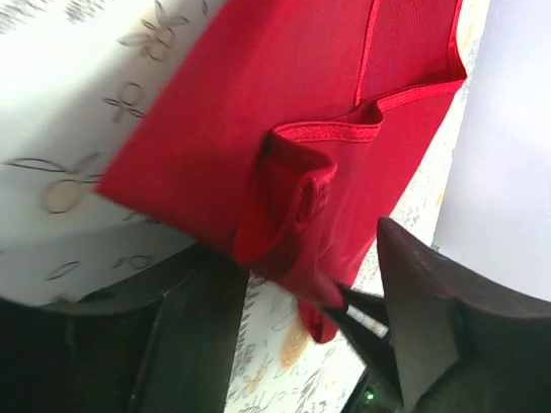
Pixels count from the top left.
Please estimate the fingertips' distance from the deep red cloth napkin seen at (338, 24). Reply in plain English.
Distance from the fingertips to the deep red cloth napkin: 0.077 metres.
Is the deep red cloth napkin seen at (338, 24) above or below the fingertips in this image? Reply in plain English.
In the image, the deep red cloth napkin seen at (338, 24) is above the fingertips.
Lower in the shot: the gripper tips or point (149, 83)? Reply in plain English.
The gripper tips are lower in the shot.
